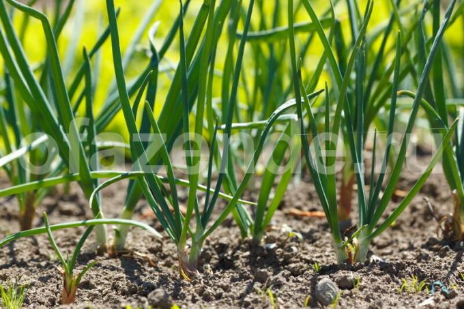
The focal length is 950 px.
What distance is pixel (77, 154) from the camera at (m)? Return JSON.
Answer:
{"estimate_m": 0.94}
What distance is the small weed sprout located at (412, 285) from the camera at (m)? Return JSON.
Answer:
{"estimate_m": 0.86}
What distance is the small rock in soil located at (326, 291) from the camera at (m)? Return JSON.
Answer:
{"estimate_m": 0.84}
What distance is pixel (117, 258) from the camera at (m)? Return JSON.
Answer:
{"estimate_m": 0.99}
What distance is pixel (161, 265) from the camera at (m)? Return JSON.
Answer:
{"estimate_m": 0.99}
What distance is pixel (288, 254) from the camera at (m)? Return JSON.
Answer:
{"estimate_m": 0.97}
